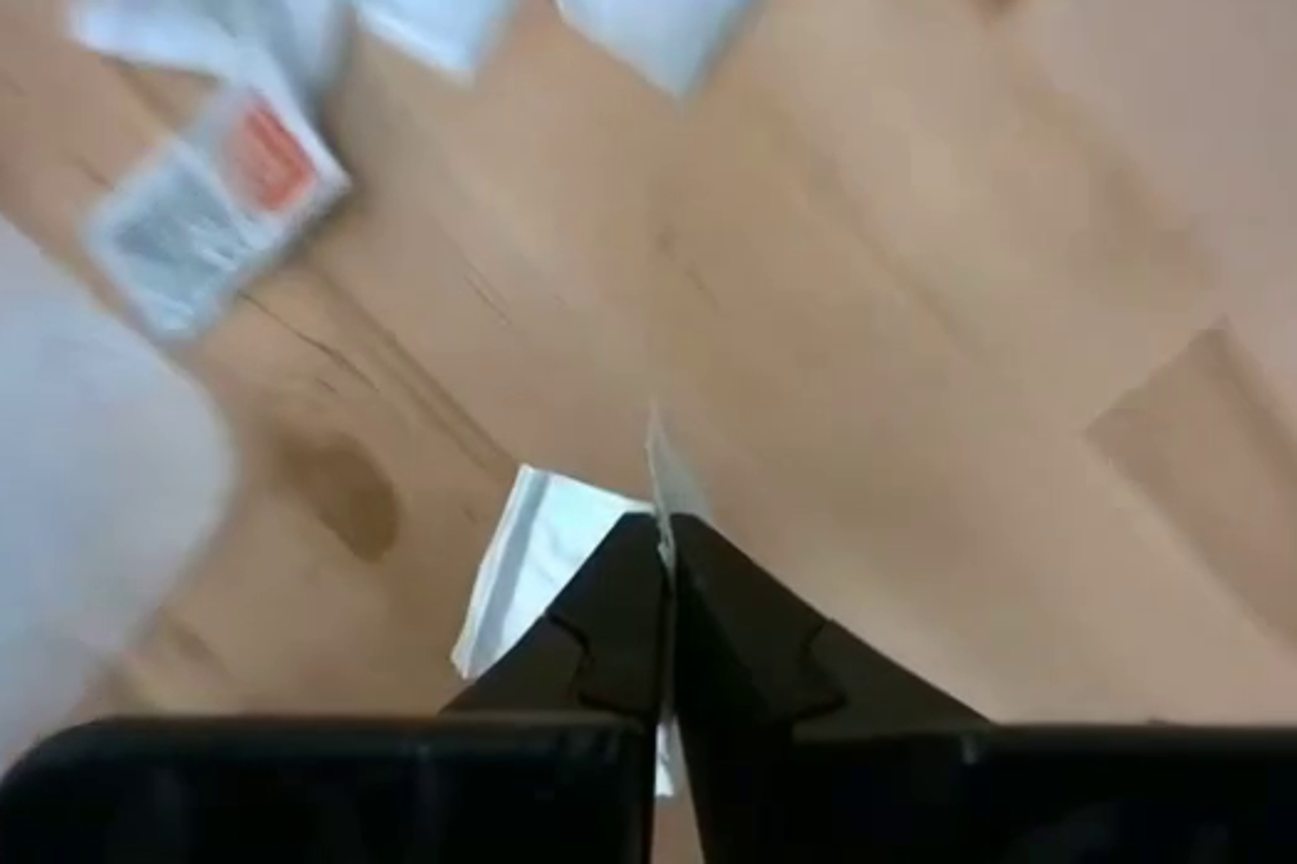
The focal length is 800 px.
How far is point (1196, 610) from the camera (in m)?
0.15
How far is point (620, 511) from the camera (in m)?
0.16
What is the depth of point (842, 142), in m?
0.15
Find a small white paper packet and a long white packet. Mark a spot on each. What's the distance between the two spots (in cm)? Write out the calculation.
Small white paper packet: pixel (436, 11), depth ≈ 15.6 cm
Long white packet: pixel (224, 23), depth ≈ 15.9 cm
Difference across the image ≈ 4.3 cm
Depth difference = 15.9 - 15.6 = 0.3 cm
Straight-line distance = √(difference across the image² + depth difference²) = √(4.3² + 0.3²) = 4.3 cm
